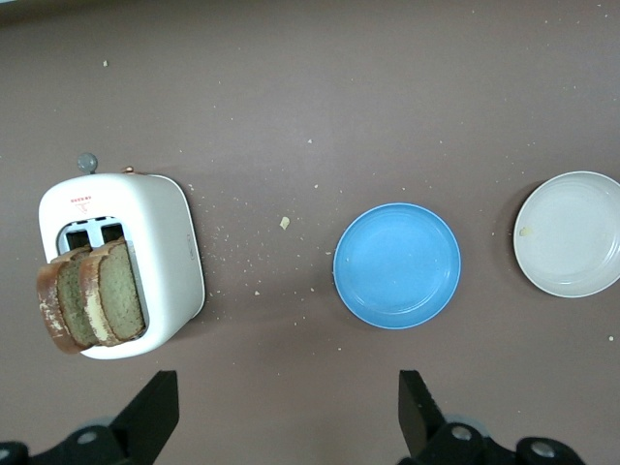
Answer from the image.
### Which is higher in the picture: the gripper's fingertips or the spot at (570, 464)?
The gripper's fingertips.

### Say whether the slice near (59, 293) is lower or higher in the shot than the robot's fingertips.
Higher.

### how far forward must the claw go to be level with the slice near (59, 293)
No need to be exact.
21 centimetres.

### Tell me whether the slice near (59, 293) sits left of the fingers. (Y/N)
Y.

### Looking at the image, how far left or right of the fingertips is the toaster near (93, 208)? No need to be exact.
Left: 24 centimetres.

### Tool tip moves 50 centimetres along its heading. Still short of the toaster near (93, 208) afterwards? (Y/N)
N.

